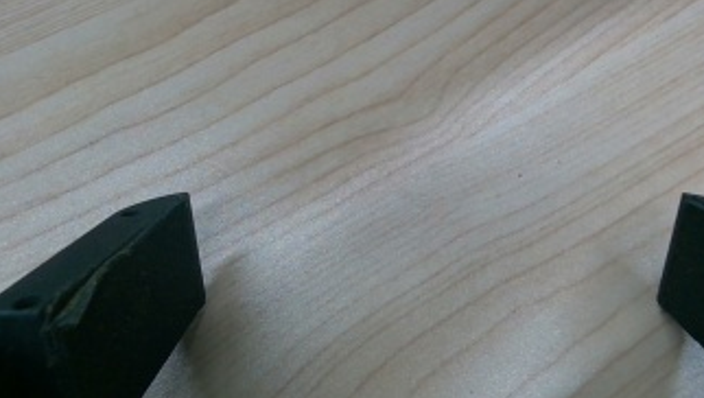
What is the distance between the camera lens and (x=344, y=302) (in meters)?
0.131

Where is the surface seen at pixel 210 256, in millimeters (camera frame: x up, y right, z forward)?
(-17, -40, 138)

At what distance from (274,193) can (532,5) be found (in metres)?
0.115

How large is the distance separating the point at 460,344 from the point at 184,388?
7.1 centimetres

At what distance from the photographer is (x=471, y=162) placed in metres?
0.145

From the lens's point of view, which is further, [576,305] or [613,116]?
[613,116]

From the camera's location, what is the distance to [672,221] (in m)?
0.135

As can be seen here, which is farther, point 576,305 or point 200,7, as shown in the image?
point 200,7

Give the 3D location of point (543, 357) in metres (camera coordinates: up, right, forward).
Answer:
(-0.042, 0.051, 0.122)

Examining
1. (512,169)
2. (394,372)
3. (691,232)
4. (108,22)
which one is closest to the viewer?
(691,232)

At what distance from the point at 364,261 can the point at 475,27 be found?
94 millimetres

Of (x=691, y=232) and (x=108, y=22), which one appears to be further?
(x=108, y=22)

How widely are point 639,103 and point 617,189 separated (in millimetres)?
34

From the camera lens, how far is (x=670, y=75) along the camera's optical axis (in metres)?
0.154

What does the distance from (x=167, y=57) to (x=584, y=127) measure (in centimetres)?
14.1

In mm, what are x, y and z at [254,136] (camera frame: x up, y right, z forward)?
(20, -30, 153)

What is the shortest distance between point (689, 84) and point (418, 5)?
9.8cm

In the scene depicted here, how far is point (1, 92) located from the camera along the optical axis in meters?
0.165

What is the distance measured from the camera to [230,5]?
0.576 ft

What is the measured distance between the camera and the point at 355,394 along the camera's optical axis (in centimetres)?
12.1

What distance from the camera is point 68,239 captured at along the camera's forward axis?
0.142m

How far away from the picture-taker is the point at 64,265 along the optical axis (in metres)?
0.070

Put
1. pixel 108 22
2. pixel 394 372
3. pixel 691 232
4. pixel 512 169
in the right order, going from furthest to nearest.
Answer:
1. pixel 108 22
2. pixel 512 169
3. pixel 394 372
4. pixel 691 232
